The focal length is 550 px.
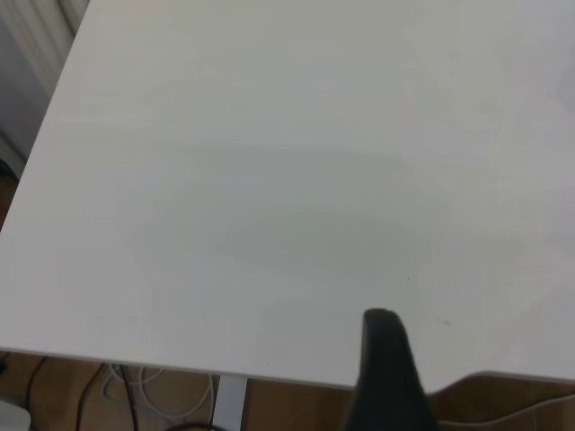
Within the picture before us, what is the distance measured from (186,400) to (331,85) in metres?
1.050

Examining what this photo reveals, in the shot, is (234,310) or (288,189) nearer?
(234,310)

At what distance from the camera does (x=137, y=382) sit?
143.3cm

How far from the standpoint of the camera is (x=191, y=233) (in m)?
0.527

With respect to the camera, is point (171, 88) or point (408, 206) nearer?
point (408, 206)

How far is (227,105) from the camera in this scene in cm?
59.5

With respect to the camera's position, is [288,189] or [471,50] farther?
[471,50]

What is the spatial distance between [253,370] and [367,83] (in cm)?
32.7

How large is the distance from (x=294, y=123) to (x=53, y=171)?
252 millimetres

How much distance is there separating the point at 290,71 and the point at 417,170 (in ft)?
0.602

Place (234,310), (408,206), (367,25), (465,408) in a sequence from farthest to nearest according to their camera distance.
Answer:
(465,408) → (367,25) → (408,206) → (234,310)

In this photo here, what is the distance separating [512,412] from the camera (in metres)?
1.317

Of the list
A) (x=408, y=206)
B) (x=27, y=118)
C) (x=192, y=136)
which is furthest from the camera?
(x=27, y=118)

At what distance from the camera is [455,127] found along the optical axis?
0.569m

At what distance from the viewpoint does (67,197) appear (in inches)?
21.72

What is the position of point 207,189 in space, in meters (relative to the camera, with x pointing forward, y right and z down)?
(0.549, -0.086, -0.032)

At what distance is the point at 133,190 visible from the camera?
55.2 cm

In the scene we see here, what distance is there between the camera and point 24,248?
0.528 m

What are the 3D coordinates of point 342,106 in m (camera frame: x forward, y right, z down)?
(0.588, 0.052, -0.124)

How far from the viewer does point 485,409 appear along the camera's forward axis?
1.322 metres

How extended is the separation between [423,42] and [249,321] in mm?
370

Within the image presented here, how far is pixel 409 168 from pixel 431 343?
0.176 metres

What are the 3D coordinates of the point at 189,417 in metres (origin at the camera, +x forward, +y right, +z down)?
(1.379, -0.260, 0.486)
